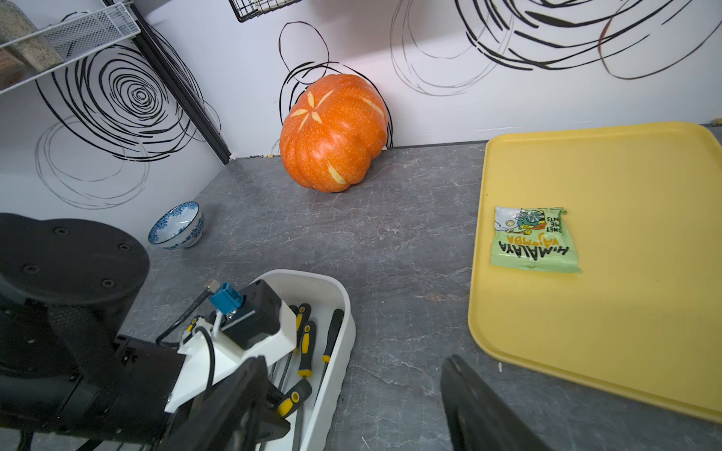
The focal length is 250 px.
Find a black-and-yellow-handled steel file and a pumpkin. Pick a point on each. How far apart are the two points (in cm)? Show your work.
Black-and-yellow-handled steel file: at (299, 393), depth ≈ 24.2 cm
Pumpkin: at (334, 124), depth ≈ 43.1 cm
Difference in the image plane ≈ 31.2 cm
Depth difference = 43.1 - 24.2 = 18.9 cm
Straight-line distance = √(difference in the image plane² + depth difference²) = √(31.2² + 18.9²) = 36.5 cm
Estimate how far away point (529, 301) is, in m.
0.286
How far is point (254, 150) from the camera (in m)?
0.814
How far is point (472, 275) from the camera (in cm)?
31.2
